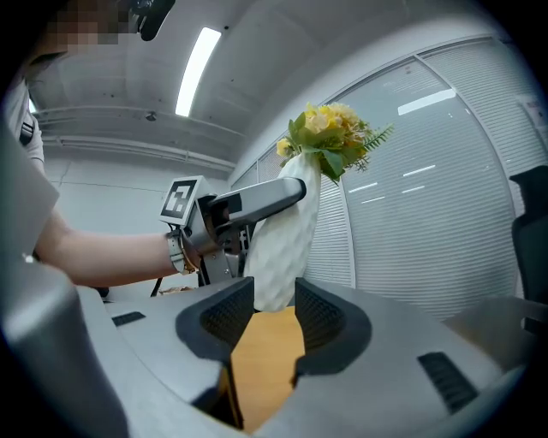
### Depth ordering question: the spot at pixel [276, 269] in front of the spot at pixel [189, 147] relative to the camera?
yes

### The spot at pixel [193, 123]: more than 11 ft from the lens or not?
no

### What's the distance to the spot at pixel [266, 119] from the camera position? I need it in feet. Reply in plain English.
From the lens, the spot at pixel [266, 119] is about 5.8 ft away.

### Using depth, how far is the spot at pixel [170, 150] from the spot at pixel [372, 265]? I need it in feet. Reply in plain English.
The actual distance between the spot at pixel [170, 150] and the spot at pixel [372, 265] is close to 9.7 ft.

